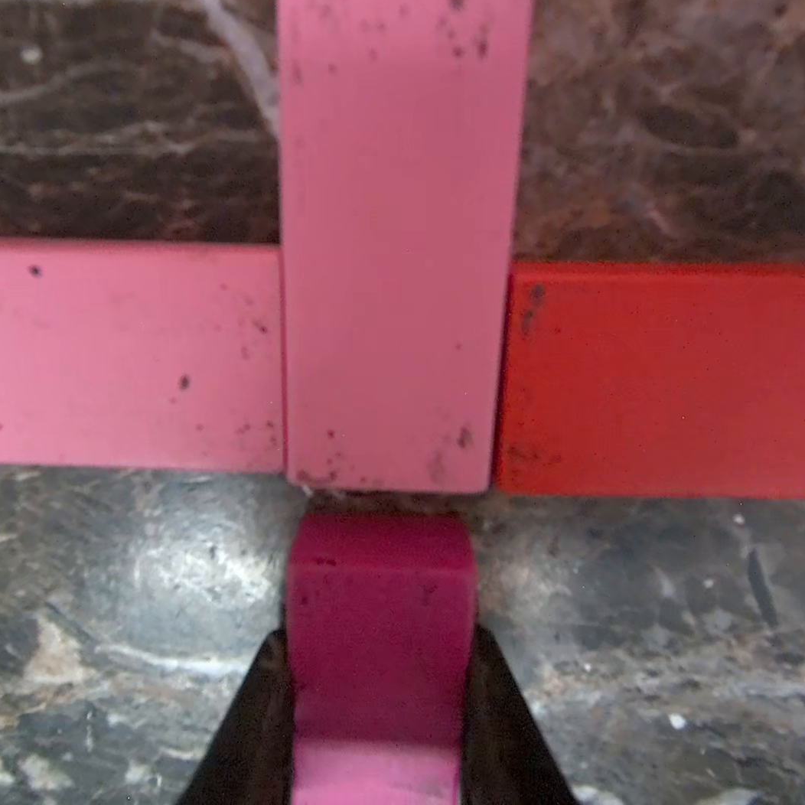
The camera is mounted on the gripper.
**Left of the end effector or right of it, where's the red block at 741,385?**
right

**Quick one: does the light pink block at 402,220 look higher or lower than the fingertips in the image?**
higher

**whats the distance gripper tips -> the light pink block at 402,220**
~2.9 inches

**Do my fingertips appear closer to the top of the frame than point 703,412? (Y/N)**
N

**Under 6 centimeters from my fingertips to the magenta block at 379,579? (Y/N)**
Y

